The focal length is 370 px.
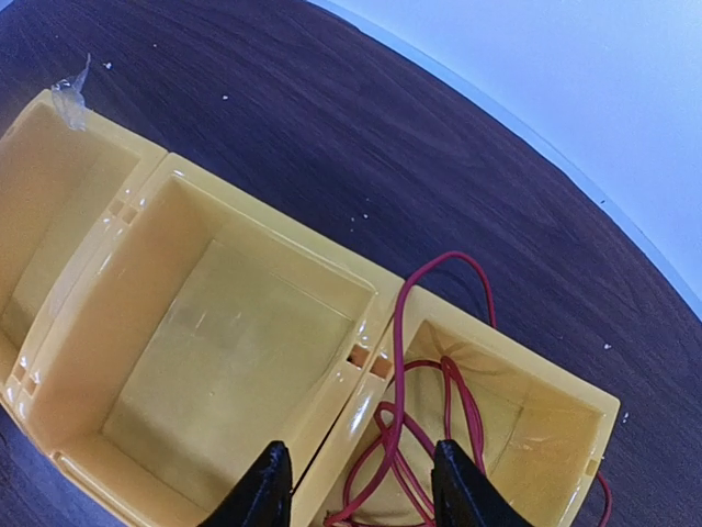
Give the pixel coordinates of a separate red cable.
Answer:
[448, 399]

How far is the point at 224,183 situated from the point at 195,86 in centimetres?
16.8

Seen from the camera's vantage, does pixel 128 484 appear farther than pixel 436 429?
No

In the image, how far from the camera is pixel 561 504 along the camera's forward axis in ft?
0.404

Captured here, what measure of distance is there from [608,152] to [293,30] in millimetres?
290

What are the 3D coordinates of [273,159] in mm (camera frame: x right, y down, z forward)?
(-56, -68, 240)

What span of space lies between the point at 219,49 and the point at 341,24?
11.1cm

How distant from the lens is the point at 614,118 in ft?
0.735

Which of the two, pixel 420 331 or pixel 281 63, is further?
pixel 281 63

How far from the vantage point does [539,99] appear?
264 mm

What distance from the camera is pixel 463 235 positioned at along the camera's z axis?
23.8 centimetres

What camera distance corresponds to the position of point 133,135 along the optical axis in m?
0.149

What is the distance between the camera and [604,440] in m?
0.131

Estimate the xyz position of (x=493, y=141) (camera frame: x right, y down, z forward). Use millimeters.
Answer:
(106, -93, 266)

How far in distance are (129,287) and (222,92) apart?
0.568 feet

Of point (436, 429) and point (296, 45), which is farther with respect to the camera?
point (296, 45)

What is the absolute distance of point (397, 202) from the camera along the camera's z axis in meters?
0.240

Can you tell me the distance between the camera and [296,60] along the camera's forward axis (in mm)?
271
